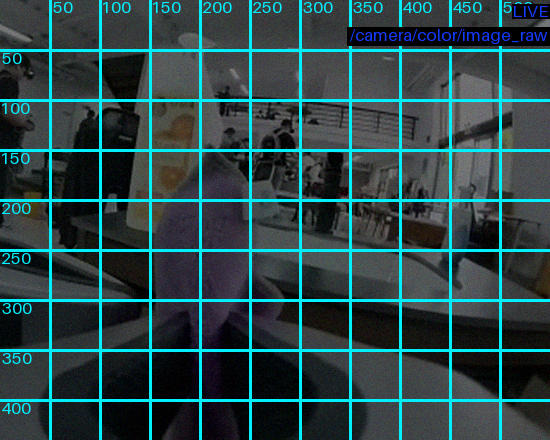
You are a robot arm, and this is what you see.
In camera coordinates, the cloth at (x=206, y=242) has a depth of 0.11 metres.
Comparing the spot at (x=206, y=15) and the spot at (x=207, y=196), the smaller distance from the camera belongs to the spot at (x=207, y=196).
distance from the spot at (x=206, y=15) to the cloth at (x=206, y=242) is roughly 3.63 metres
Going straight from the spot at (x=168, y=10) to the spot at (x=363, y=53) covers 2.55 metres.
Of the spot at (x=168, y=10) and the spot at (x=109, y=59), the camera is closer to the spot at (x=168, y=10).
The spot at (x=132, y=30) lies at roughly 2.67 metres from the camera.
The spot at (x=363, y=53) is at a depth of 2.68 metres.
